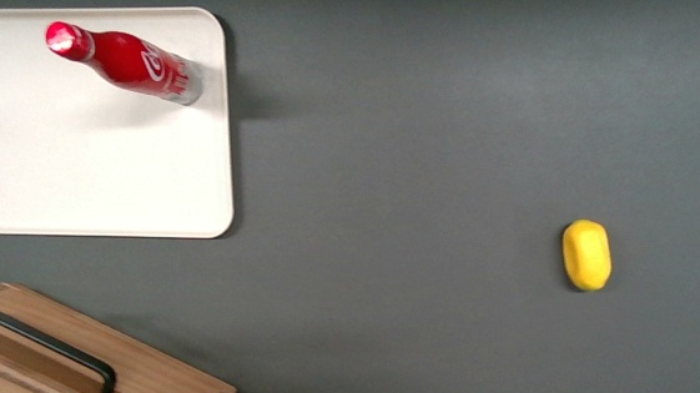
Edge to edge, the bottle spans 50 mm.
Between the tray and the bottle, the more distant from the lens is the tray.
